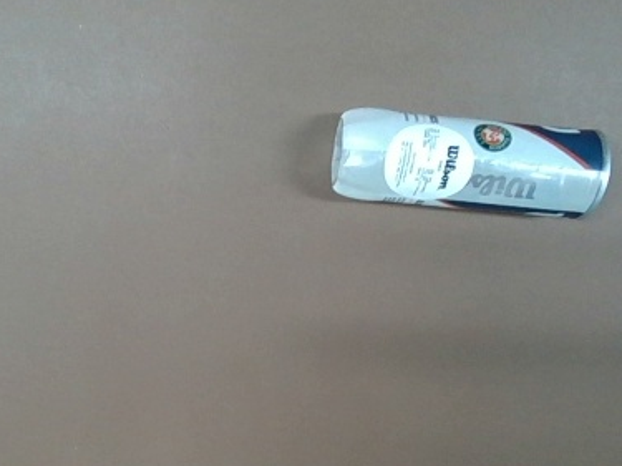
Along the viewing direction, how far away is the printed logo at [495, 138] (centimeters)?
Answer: Looks like 50.8 centimeters.
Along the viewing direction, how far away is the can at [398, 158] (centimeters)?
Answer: Looks like 50.8 centimeters.
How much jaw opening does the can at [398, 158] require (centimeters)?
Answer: Somewhere near 6.9 centimeters.
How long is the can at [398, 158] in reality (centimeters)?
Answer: 22.3 centimeters, roughly.
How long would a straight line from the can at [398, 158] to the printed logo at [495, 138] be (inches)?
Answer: I'd say 3.1 inches.
